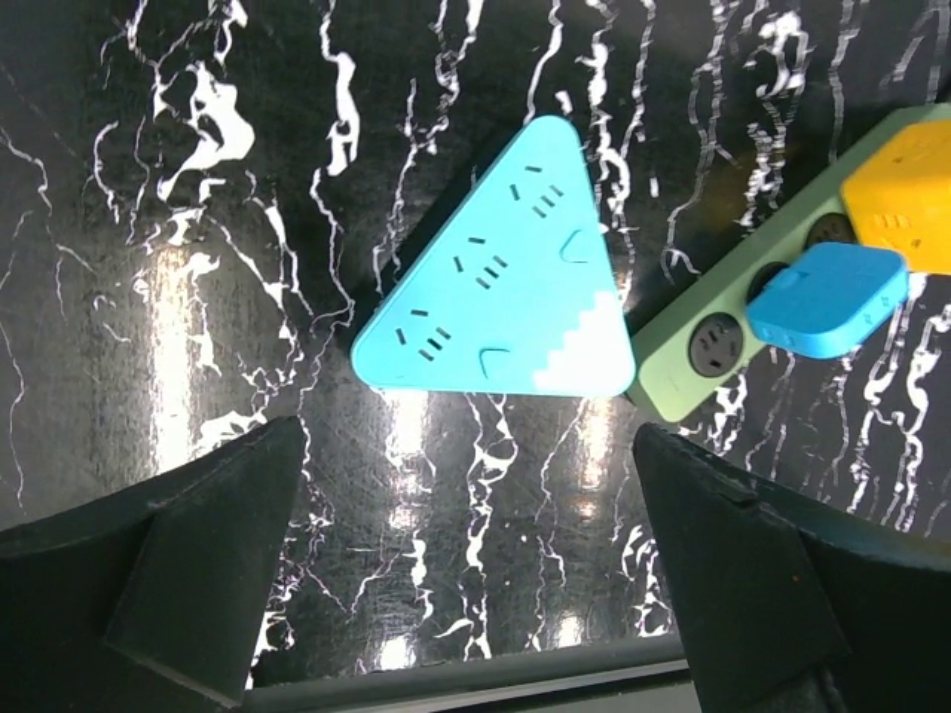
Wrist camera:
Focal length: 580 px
To sit at the horizontal centre of the frame, the green strip at (x=711, y=345) should move left.
Direction to move the gripper sideways, away from the light blue plug at (x=826, y=296): left.
